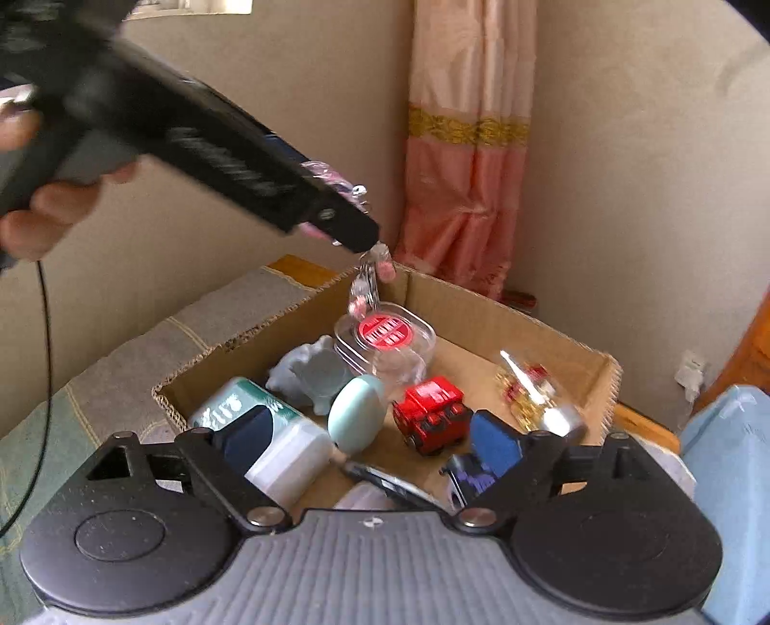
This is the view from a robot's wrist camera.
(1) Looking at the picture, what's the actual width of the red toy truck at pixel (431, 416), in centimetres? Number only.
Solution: 5.0
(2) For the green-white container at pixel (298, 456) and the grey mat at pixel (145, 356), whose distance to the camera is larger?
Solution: grey mat
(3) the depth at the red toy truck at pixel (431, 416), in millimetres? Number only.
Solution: 238
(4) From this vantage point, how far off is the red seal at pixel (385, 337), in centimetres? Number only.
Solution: 28.9
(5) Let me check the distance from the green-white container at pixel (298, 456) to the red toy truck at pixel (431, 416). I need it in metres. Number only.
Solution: 0.093
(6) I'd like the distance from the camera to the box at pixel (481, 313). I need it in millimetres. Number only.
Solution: 315
